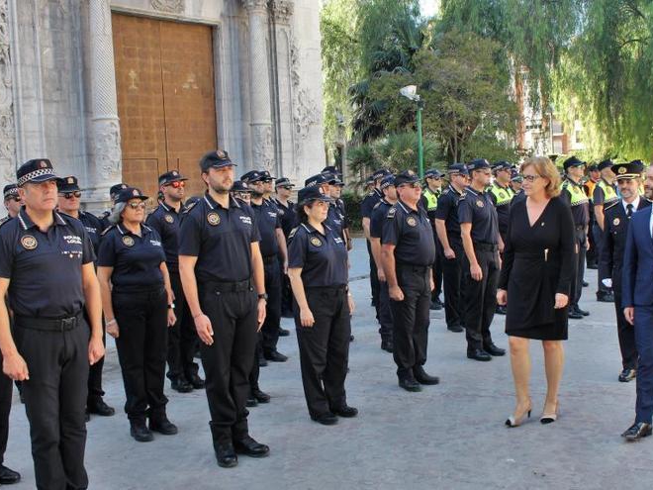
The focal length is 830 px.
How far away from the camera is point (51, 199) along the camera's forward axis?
480 centimetres

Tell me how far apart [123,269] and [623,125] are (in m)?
28.0

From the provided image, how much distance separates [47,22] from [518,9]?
64.0 ft

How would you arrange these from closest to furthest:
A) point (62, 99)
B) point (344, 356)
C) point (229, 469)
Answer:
point (229, 469) < point (344, 356) < point (62, 99)

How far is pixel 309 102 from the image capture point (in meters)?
19.4

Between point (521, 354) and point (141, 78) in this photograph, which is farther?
point (141, 78)

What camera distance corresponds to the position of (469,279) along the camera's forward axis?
8.86m

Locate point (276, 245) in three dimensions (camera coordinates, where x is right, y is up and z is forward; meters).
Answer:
(-0.58, 0.00, 9.65)

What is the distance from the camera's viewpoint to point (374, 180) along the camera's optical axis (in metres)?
13.0

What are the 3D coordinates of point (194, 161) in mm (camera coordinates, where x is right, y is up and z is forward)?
(-2741, 1728, 17301)

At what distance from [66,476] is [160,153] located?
12209 millimetres

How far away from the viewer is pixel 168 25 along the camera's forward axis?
16.6 m

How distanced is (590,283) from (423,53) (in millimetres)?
15240

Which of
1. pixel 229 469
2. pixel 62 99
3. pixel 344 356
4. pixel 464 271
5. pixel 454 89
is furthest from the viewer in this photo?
pixel 454 89

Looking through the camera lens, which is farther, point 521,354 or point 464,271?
point 464,271

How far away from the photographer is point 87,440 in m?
6.49

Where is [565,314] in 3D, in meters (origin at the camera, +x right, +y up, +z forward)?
(1.78, -0.52, 6.11)

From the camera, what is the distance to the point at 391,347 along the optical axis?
926 cm

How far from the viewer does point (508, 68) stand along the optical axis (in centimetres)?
2993

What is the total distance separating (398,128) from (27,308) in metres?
24.5

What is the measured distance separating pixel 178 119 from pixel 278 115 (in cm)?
254

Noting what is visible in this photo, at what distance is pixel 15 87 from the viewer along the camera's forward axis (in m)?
13.4

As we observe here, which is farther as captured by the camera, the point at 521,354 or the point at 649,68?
the point at 649,68
